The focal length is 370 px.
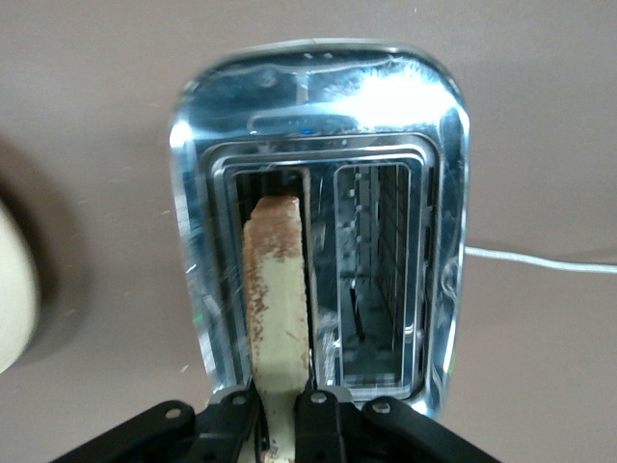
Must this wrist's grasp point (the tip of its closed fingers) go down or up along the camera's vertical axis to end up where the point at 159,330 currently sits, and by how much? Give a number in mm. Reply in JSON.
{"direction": "down", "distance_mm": 53}

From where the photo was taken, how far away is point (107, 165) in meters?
0.366

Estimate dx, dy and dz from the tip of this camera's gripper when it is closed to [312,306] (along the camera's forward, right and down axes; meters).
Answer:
(0.044, 0.012, -0.019)

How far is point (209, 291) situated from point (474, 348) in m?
0.351

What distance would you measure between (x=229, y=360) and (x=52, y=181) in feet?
0.943

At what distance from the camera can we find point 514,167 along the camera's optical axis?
1.186 feet

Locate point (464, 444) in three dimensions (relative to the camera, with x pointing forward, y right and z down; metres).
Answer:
(0.094, 0.039, 0.054)

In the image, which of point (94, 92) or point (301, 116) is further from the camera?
point (94, 92)

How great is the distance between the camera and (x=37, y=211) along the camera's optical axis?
382mm

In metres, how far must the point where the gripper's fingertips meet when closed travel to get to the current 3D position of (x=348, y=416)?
0.054

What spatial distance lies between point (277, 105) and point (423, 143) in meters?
0.071

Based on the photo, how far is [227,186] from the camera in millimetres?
185

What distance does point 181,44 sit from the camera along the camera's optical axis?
32.8 cm

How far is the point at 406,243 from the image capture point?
20.2 cm

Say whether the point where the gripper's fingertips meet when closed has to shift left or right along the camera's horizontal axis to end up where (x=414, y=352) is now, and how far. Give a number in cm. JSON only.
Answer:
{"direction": "right", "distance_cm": 7.3}

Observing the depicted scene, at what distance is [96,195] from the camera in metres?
0.376

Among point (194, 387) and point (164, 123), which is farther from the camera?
point (194, 387)

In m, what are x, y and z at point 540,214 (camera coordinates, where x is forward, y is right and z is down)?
(0.377, 0.234, -0.019)

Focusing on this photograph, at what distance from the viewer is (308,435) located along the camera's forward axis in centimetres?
9.3

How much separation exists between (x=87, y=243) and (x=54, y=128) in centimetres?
11.8

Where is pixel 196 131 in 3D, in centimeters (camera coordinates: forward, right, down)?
(17.5, -5.4, -4.8)

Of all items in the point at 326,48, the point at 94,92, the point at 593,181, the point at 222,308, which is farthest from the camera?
the point at 593,181

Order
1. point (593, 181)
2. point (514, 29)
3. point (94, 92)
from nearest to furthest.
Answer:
1. point (514, 29)
2. point (94, 92)
3. point (593, 181)

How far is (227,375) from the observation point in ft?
0.744

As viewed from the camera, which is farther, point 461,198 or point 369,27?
point 369,27

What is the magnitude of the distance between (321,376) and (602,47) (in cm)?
36.7
